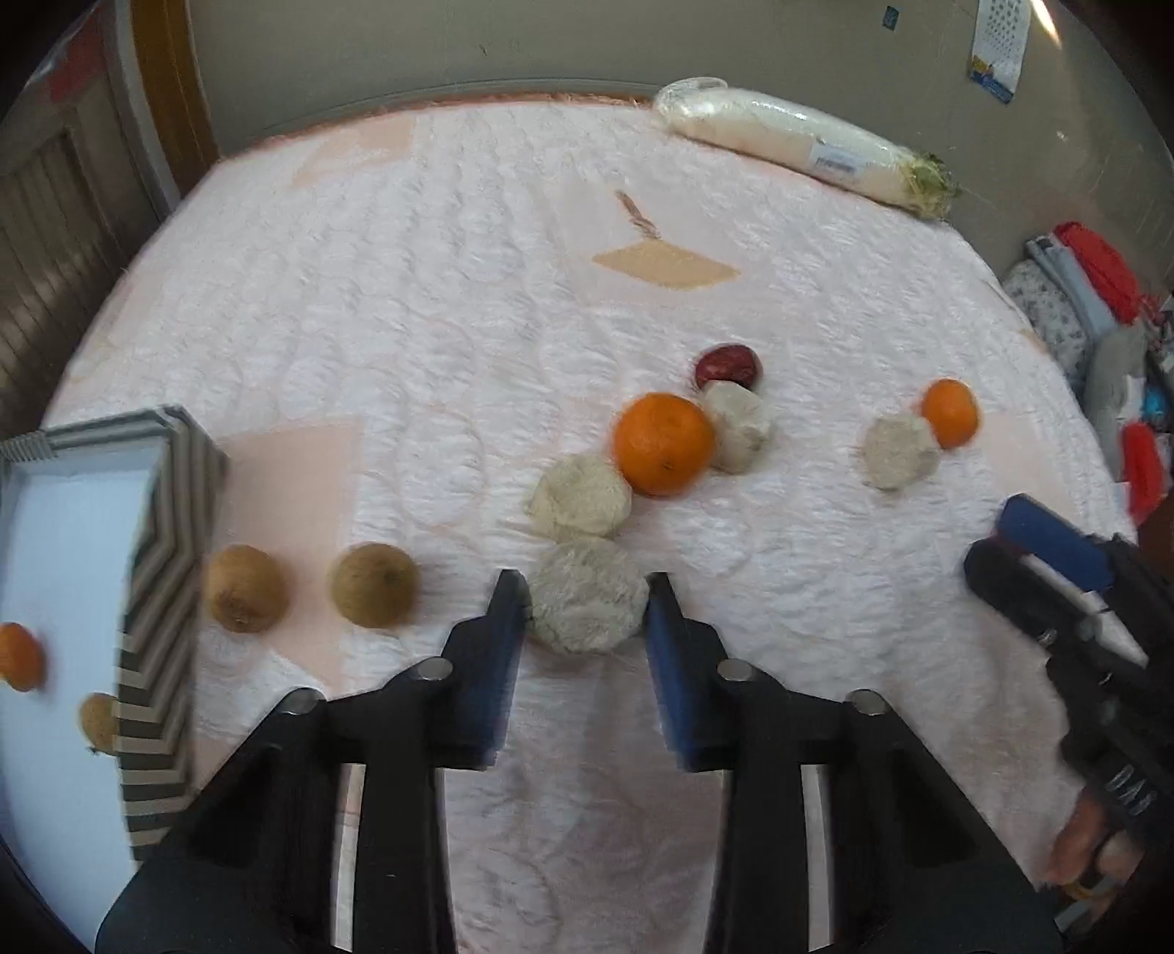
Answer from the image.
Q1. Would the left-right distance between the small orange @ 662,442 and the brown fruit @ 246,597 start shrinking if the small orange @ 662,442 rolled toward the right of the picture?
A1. no

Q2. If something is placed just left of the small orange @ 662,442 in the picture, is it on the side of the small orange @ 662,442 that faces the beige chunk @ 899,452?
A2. no

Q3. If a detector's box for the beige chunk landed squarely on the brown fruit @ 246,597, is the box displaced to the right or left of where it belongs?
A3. left

